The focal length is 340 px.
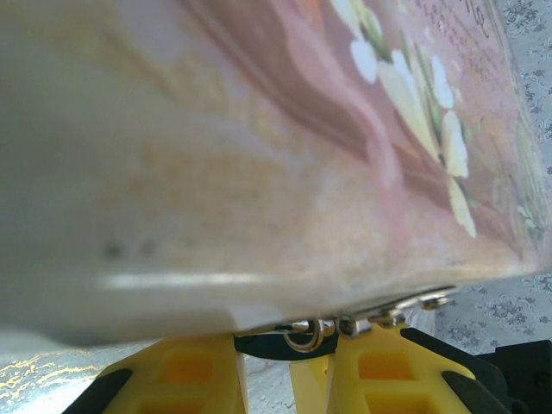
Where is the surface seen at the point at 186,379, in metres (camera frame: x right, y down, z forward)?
(-0.017, 0.032, 0.063)

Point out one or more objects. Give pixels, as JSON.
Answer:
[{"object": "padlock", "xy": [263, 346]}, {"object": "pink illustrated box", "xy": [260, 129]}]

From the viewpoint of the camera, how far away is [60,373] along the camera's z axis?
0.428 ft

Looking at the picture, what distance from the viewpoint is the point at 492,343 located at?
1.862 feet

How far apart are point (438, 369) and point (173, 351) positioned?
52mm

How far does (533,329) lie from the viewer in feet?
1.735

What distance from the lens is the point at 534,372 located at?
0.129 metres

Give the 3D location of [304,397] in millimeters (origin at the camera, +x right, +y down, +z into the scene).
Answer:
(8, 66, 117)

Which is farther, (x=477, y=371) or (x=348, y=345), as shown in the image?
(x=477, y=371)

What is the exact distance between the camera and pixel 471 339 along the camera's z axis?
587mm

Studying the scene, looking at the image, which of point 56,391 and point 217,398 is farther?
point 56,391

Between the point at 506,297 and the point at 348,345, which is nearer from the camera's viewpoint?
the point at 348,345

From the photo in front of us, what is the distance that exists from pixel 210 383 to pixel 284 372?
0.663 ft

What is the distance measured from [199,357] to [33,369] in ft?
0.318

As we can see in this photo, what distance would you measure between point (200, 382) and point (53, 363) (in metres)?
0.104

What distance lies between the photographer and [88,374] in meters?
0.138

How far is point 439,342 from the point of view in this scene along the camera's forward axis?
0.409 ft

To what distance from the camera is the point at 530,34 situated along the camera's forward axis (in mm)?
493
